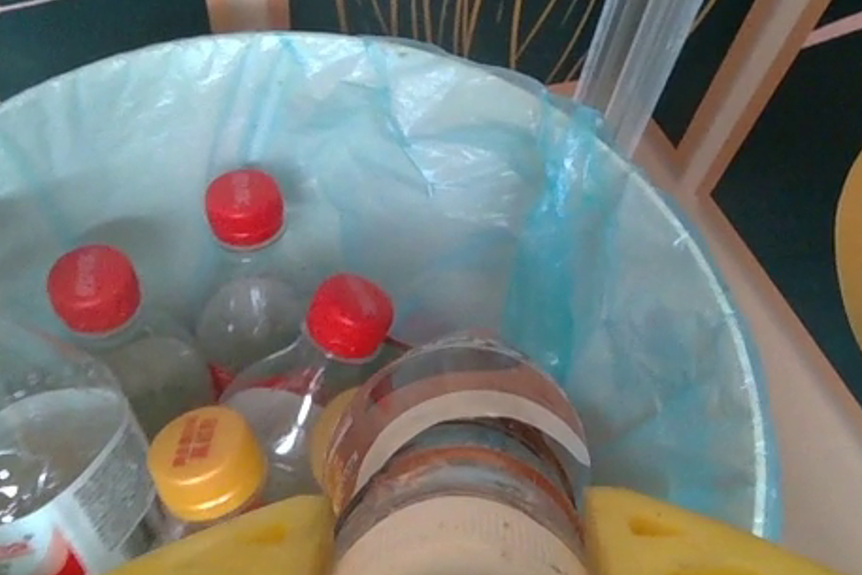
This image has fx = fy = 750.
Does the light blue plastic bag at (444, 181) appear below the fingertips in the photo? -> No.
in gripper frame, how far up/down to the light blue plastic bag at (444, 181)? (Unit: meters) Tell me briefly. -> It's 0.030 m down in the gripper's frame.
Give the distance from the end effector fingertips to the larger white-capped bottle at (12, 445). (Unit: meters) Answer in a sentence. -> From the end effector fingertips to the larger white-capped bottle at (12, 445) it is 0.176 m.
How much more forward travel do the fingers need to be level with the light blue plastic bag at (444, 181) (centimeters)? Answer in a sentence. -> To be level with the light blue plastic bag at (444, 181), the gripper must still advance 20.7 cm.
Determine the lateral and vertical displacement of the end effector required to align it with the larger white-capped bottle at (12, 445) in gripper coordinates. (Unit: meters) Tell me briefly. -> You'd move 0.126 m to the left and 0.072 m down.
